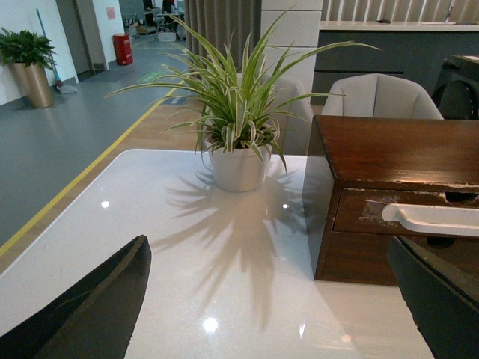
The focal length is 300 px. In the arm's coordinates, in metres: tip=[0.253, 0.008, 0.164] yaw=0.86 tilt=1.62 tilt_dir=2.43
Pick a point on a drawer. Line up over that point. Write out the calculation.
Drawer: pixel (360, 209)
Where the gripper would land: below the image
Error right in the image ≈ 0.163 m
Error up in the image ≈ 0.266 m
Image right, in the arm's axes = (cos(yaw), sin(yaw)) = (cos(0.86), sin(0.86)) = (0.652, 0.758)
Image up, in the arm's axes = (-sin(yaw), cos(yaw)) = (-0.758, 0.652)
Move = error right × image right + error up × image up = 0.163 × (0.652, 0.758) + 0.266 × (-0.758, 0.652) = (-0.095, 0.297) m
Goal = tip + move = (0.253, 0.008) + (-0.095, 0.297) = (0.158, 0.305) m
Distance to move = √((-0.095)² + 0.297²) = 0.312 m
Lined up already (within 0.02 m)? 0.312 ≥ 0.02, so no
